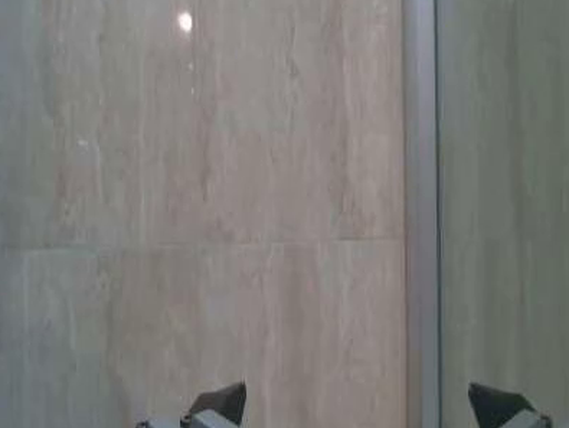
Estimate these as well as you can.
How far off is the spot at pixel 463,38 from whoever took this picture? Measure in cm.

55.2 centimetres

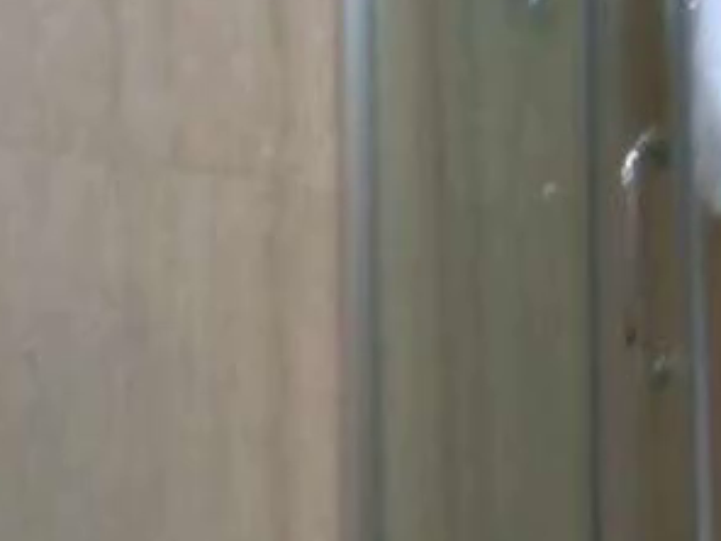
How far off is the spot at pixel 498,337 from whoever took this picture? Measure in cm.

81.0 centimetres

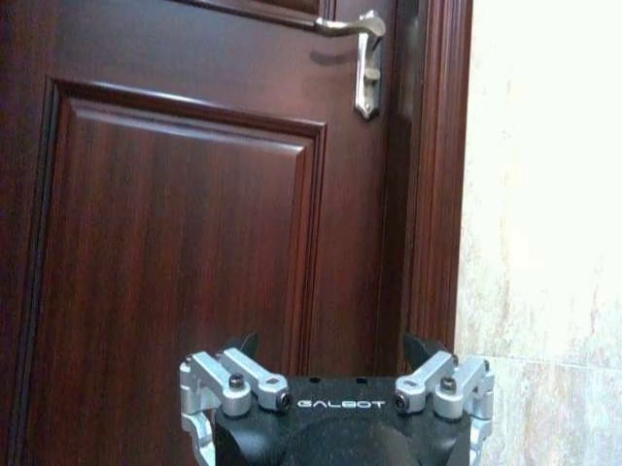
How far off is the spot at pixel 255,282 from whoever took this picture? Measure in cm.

53.2 centimetres

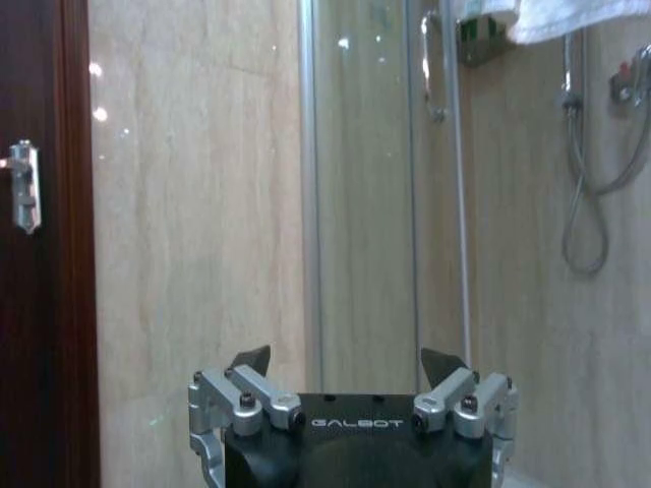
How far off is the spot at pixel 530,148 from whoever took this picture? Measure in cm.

125.0 centimetres

